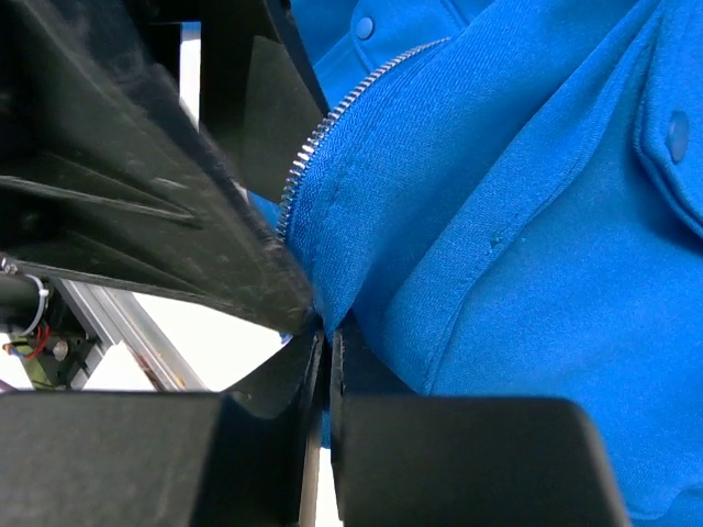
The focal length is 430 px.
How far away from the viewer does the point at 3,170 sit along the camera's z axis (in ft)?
0.306

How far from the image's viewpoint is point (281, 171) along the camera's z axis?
152 millimetres

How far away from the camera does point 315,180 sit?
112mm

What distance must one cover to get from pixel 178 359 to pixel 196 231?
1.017 ft

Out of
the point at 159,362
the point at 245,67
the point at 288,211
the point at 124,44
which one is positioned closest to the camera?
the point at 124,44

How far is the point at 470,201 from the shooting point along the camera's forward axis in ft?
0.418

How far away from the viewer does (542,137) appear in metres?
0.127

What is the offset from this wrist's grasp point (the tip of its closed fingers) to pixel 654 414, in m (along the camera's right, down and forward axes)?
(0.125, 0.040, 0.017)

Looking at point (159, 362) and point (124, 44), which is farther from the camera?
point (159, 362)

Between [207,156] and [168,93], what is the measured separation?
1.4 centimetres

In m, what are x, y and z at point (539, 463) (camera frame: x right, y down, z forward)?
(0.013, 0.014, 0.030)

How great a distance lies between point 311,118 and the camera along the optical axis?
0.139 meters

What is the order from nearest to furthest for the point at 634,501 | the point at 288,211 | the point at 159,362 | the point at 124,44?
the point at 124,44 → the point at 288,211 → the point at 634,501 → the point at 159,362

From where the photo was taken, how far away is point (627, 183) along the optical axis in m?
0.148

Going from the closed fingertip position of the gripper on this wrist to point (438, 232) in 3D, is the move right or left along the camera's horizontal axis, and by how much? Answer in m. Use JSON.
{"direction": "right", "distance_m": 0.032}

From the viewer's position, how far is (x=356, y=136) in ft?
0.364

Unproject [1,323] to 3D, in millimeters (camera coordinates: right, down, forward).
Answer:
(-350, 53, 425)

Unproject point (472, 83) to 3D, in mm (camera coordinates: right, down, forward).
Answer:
(32, -49, 113)

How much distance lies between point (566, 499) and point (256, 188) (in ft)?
0.486

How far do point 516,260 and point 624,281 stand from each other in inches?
1.80

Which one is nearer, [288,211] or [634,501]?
[288,211]

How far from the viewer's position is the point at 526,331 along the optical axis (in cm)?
14.3

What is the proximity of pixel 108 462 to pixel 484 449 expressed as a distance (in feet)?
0.089

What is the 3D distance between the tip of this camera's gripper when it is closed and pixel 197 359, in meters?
0.257

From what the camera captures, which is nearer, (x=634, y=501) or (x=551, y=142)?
(x=551, y=142)

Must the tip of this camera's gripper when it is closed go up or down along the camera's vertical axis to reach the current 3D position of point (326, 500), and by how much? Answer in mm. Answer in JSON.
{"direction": "down", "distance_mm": 20}
